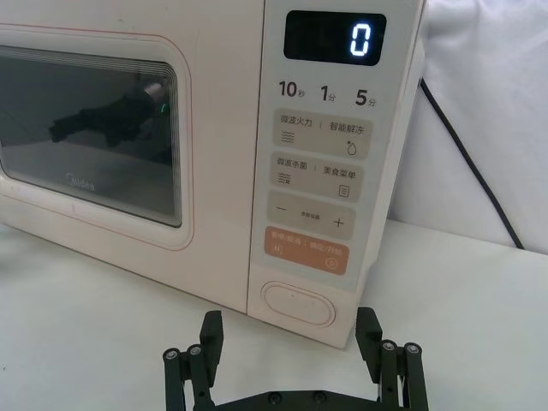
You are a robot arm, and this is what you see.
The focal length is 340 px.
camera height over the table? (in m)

About 0.205 metres.

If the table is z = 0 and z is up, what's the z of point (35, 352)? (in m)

About 0.000 metres.

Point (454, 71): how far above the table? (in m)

About 0.215 metres.

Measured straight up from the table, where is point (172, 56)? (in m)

About 0.205 metres.

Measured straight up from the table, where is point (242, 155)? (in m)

About 0.147 metres.

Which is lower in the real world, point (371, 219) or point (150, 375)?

Point (150, 375).

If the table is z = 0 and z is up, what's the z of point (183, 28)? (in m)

About 0.221 metres.

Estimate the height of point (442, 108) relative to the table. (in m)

About 0.171 metres.

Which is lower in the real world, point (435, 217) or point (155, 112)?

Point (435, 217).

